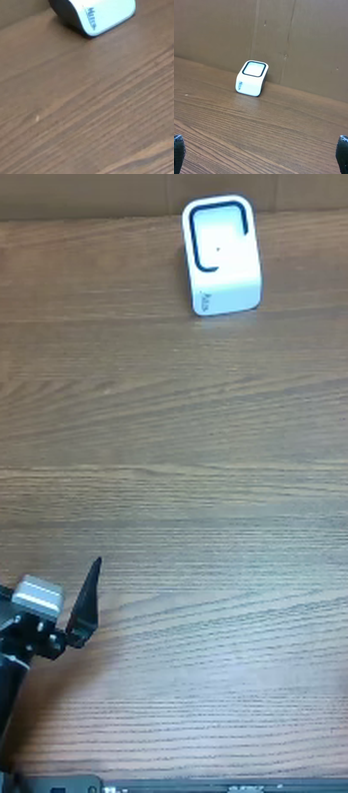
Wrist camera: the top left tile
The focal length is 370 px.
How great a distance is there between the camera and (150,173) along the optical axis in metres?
0.311

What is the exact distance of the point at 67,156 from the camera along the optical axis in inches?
13.56

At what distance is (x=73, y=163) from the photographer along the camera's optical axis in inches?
13.25

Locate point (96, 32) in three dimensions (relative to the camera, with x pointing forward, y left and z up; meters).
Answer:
(0.509, -0.012, 0.076)

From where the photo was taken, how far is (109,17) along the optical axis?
512mm

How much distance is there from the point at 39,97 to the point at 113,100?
90 mm

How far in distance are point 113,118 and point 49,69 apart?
0.454ft

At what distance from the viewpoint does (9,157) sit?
14.15 inches

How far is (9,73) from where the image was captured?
1.606 feet

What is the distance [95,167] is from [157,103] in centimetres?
9.5

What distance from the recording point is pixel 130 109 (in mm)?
377

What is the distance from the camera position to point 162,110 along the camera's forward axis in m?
0.366

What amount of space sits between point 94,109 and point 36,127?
6.3 cm

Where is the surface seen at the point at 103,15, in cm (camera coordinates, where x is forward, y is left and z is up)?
(50.6, -2.1, 9.8)

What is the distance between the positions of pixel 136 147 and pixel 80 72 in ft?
0.471

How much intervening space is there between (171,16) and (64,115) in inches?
8.55

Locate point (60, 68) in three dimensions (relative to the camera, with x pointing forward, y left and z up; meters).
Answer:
(0.469, 0.035, 0.024)

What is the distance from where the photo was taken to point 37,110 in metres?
0.411
